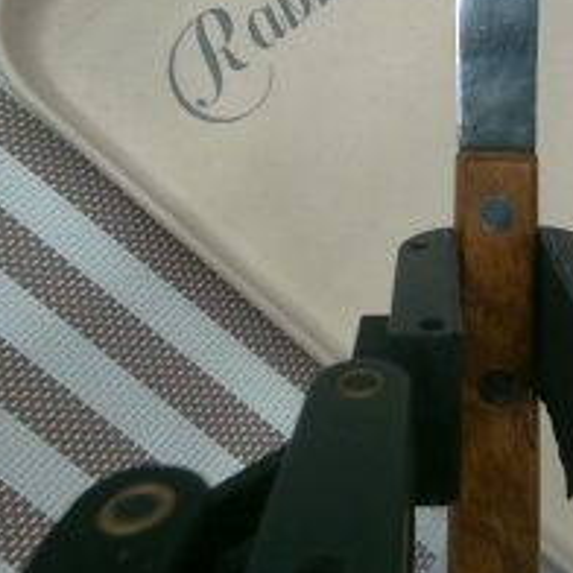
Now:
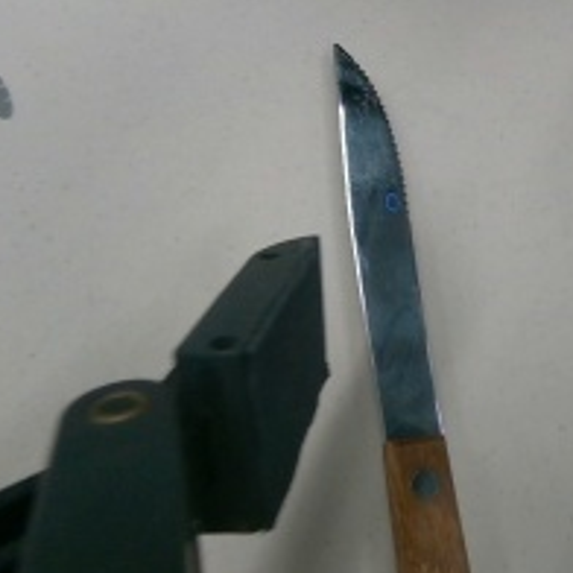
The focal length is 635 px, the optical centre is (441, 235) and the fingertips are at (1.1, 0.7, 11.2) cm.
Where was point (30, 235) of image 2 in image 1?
[410, 32]
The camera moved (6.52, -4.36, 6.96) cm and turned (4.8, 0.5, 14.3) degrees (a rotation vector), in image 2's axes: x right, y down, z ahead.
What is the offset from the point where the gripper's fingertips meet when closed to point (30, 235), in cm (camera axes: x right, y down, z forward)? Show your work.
Same point in image 1: (410, 32)
Lens distortion: small
Corrected for the turn = (410, 32) rotated by (-4.8, -0.5, -14.3) degrees = (364, 103)
Shift in x = 364 - 30 = 334 px
Pixels from centre = 364 - 441 = -77 px
Depth = (focal length * move right - pixels from centre * move ahead) / shift = (635 * 6.52 - (-77) * 6.96) / 334 = (4140.2 - (-535.92)) / 334 = 4676.12 / 334 = 14.0 cm
Right of the camera = (x - centre x) * depth / focal length = (30 - 441) * 14.0 / 635 = -9.1 cm
Down from the camera = (y - centre y) * depth / focal length = (235 - 235) * 14.0 / 635 = 0.0 cm
From the fingertips = (right, down, depth) - fingertips = (-9.1, 0.0, 14.0) - (1.1, 0.7, 11.2) = (-10.2, -0.7, 2.8) cm
Would closing now pinch that exact spot? no
